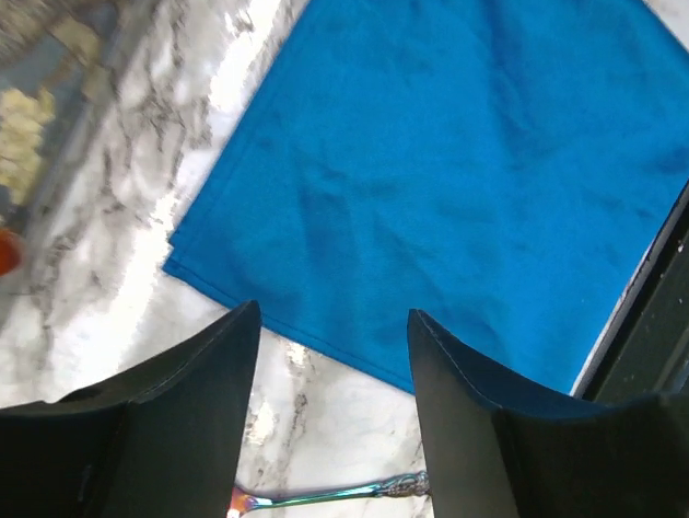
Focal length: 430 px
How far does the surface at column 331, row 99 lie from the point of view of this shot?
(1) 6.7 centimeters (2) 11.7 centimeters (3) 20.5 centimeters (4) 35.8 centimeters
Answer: 3
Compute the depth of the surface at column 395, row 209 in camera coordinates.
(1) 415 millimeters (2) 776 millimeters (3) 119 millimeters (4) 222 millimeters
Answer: 4
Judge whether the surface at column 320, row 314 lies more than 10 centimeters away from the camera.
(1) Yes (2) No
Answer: 1
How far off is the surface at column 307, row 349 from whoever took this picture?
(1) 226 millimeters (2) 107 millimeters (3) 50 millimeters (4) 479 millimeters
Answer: 1
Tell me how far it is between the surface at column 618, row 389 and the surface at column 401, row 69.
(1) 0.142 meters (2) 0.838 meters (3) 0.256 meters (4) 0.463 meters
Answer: 3
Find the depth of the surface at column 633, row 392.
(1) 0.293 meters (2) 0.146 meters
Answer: 1
